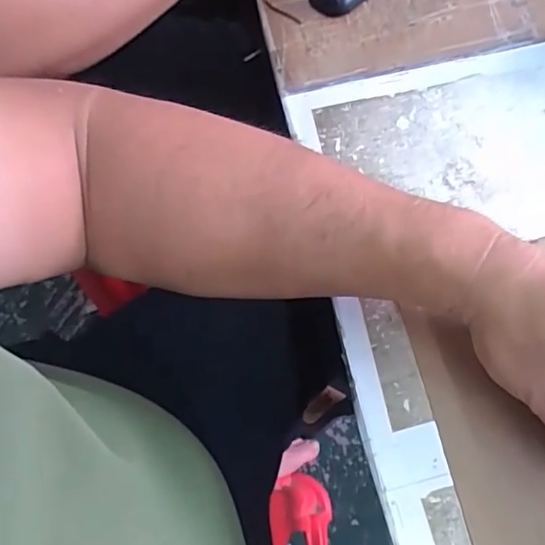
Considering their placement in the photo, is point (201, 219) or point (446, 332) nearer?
point (201, 219)

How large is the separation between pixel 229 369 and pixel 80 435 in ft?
1.11

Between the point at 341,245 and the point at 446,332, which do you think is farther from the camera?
the point at 446,332

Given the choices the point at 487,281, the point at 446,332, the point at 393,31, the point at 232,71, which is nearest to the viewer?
the point at 487,281

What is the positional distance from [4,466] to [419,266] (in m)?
0.20

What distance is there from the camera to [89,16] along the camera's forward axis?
1.411 feet

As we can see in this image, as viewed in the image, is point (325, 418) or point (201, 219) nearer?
point (201, 219)

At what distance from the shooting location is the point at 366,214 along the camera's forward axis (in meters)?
0.28

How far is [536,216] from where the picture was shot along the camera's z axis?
0.35 meters

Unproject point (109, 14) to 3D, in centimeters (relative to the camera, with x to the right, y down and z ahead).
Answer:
(-11.4, -18.6, 43.4)

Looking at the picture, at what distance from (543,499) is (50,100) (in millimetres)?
337

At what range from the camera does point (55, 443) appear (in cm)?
25.0

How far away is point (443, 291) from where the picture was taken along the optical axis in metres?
0.27

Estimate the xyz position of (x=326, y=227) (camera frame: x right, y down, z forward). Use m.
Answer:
(0.029, -0.023, 0.279)

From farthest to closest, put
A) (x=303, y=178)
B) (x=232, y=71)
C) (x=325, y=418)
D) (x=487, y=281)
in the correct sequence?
1. (x=325, y=418)
2. (x=232, y=71)
3. (x=303, y=178)
4. (x=487, y=281)

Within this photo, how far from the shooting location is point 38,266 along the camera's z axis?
0.29 m

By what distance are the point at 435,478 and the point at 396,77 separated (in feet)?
0.95

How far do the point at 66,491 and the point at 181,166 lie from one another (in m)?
0.15

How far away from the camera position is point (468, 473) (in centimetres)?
31.0

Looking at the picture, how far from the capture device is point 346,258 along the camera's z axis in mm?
281

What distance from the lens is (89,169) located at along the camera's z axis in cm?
28.3

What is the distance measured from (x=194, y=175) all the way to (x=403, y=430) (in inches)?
7.10

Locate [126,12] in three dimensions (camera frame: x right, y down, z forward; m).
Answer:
(-0.103, -0.189, 0.436)
